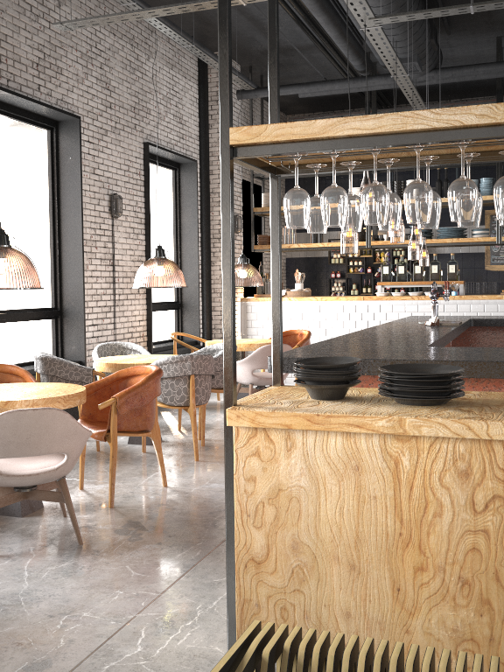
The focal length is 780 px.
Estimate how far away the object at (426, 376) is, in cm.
281.5
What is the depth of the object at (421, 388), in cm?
281.6
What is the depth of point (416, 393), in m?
2.793
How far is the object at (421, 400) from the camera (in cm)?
281.6
